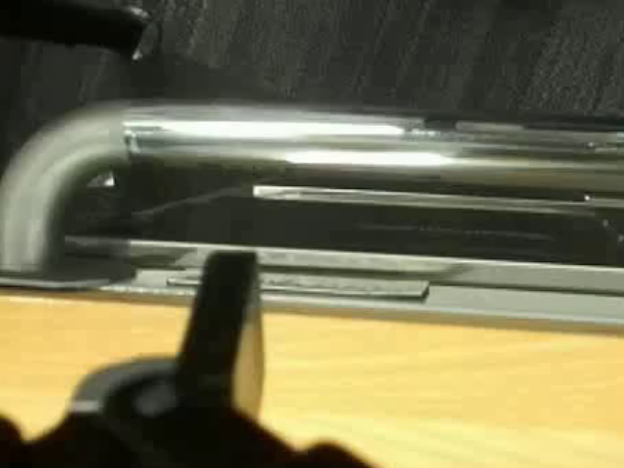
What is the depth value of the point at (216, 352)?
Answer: 123 mm
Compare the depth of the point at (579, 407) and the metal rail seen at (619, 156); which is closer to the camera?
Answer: The point at (579, 407)
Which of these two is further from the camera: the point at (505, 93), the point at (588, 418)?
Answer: The point at (505, 93)
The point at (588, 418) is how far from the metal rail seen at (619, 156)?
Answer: 109 mm
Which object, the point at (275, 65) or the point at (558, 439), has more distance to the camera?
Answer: The point at (275, 65)
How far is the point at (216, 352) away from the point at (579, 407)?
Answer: 207 mm
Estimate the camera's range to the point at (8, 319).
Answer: 345 mm
